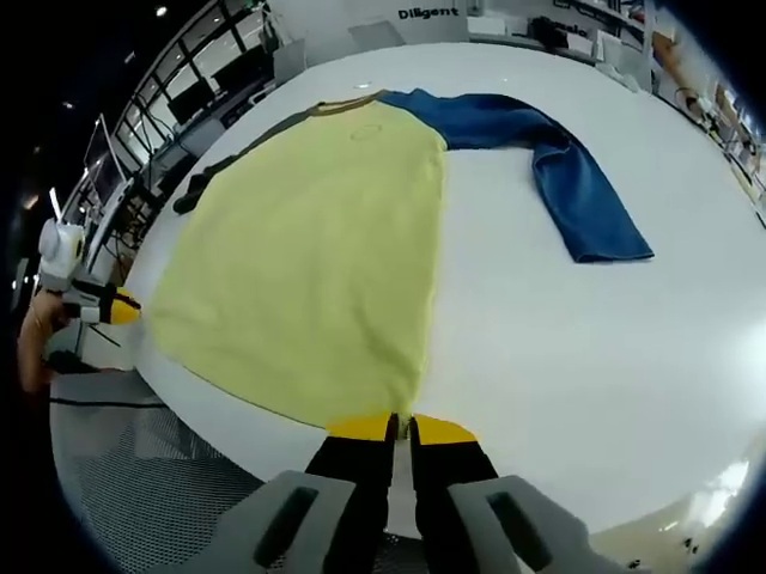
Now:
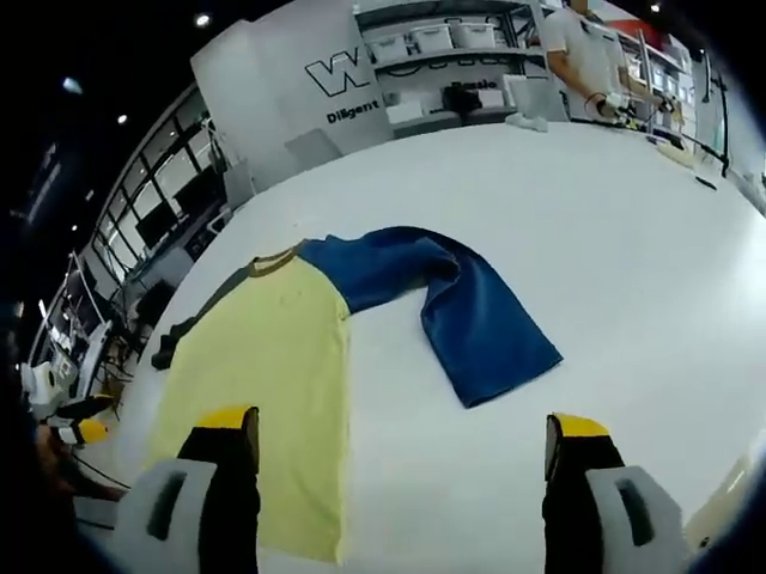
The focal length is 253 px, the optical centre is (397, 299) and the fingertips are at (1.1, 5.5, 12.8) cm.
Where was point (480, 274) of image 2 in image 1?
[583, 158]
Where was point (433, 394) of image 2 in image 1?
[541, 240]
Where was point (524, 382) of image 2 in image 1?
[624, 260]
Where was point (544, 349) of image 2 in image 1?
[638, 239]
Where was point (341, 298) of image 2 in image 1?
[437, 133]
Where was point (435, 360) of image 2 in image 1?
[543, 209]
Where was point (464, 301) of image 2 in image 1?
[571, 172]
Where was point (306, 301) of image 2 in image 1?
[390, 134]
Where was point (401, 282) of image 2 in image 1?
[506, 136]
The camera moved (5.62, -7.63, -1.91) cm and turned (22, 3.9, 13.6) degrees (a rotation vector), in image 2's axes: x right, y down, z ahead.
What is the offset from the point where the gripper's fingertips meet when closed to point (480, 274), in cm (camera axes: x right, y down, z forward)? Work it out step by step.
Match in image 1: (583, 158)
Lens distortion: too large to triangulate
Depth: about 24.4 cm
Right of the camera: about 8.4 cm
Down from the camera: about -2.6 cm
Offset = (right, down, depth) - fingertips = (8.4, -2.6, 24.4) - (1.1, 5.5, 12.8) = (7.3, -8.1, 11.6) cm
Between the fingers? no
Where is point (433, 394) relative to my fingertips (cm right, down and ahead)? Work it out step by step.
Match in image 1: (541, 240)
Lens distortion: too large to triangulate
Depth: about 18.5 cm
Right of the camera: about 2.8 cm
Down from the camera: about 7.3 cm
Offset = (right, down, depth) - fingertips = (2.8, 7.3, 18.5) - (1.1, 5.5, 12.8) = (1.7, 1.8, 5.7) cm
Between the fingers? no
